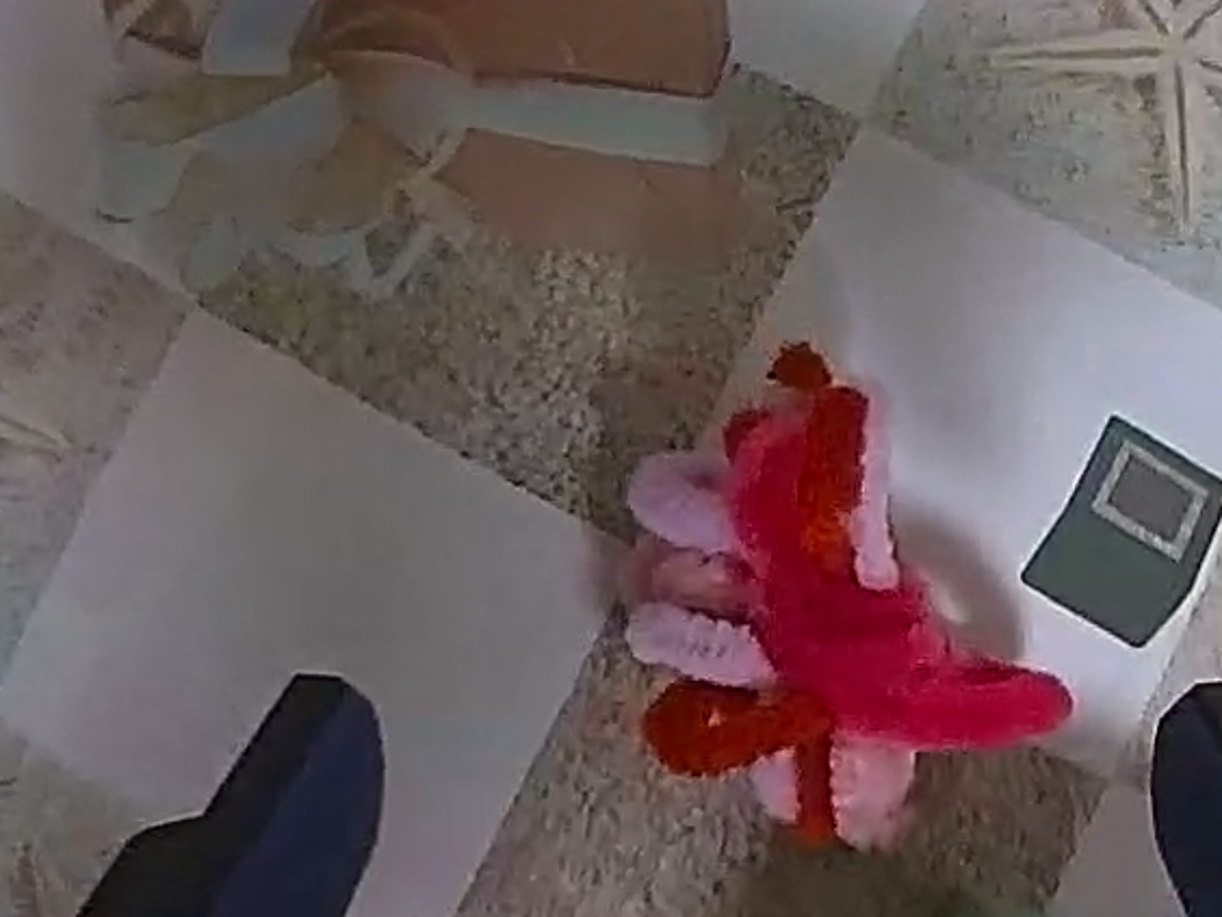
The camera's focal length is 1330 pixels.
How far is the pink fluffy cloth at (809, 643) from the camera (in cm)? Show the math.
Actual size ≈ 4.6 cm
Opposite edges: (684, 454), (910, 796)
Apparent size = √((910 - 684)² + (796 - 454)²) = 410 px
Distance from the camera = focal length × actual size / apparent size = 1330 × 4.6 / 410 = 14.9 cm
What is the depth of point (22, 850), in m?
0.146
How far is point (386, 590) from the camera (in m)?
0.157
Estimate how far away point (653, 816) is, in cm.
15.4
